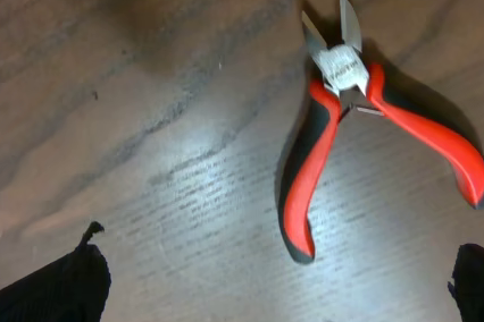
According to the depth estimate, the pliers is 12 cm from the camera.
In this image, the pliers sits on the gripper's right.
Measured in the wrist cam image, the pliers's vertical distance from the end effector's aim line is 4 cm up.
